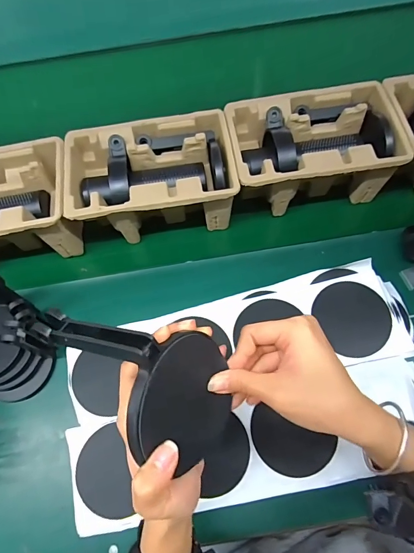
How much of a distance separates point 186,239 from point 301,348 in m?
0.350

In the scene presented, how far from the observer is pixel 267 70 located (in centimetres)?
118.2

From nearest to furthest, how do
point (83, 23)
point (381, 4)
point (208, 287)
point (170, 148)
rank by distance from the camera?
point (170, 148), point (208, 287), point (381, 4), point (83, 23)

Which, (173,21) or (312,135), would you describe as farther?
(173,21)

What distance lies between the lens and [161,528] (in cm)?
27.1

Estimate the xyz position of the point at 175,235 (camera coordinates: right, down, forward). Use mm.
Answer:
(-50, -67, 573)

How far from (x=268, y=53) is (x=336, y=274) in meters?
0.986

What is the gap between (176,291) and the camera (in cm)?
57.3

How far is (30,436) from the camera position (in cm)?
45.2

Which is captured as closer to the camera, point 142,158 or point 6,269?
point 142,158

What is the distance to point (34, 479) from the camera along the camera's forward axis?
0.429 m

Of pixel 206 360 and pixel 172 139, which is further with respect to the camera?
pixel 172 139

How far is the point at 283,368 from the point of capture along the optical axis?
0.264 meters

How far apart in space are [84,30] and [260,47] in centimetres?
53.7

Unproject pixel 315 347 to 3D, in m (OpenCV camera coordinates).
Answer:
(0.081, 0.052, 0.260)

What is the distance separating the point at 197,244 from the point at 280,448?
1.058 ft

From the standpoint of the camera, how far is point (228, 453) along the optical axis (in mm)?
393

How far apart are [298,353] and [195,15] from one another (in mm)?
1210

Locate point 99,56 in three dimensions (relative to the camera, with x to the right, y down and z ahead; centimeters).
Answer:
(-35.0, -71.3, 116.5)

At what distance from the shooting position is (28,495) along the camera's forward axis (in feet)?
1.380

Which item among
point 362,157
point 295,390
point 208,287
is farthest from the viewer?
point 208,287

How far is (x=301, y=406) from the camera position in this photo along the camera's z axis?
0.257 m

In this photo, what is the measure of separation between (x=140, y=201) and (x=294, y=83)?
974 millimetres
